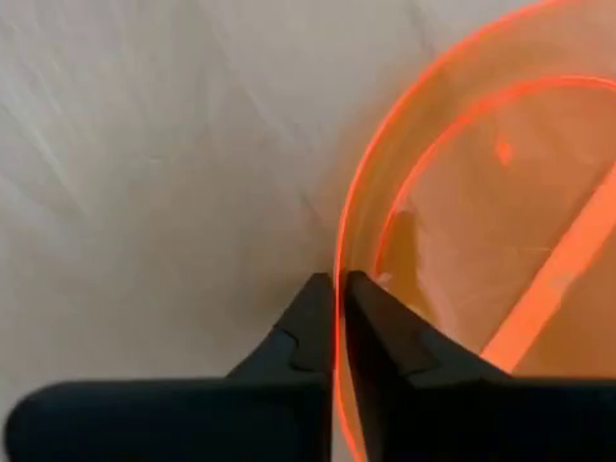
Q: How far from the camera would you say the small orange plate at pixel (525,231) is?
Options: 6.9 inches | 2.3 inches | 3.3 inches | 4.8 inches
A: 4.8 inches
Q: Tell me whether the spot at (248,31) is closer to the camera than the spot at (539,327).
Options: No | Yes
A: Yes
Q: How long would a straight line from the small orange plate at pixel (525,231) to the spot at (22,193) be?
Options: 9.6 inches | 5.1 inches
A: 5.1 inches
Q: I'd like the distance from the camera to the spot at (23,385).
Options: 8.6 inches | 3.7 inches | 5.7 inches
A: 3.7 inches
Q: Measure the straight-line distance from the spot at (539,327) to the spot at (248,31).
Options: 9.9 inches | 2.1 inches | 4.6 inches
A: 4.6 inches
